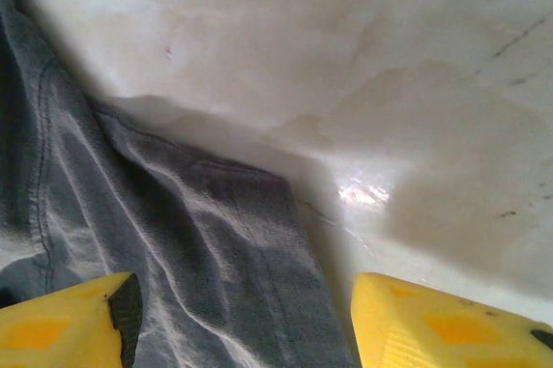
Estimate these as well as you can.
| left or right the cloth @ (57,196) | left |
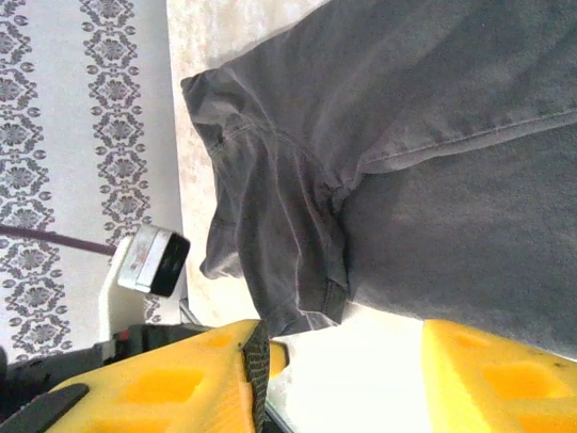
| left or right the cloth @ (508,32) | right |
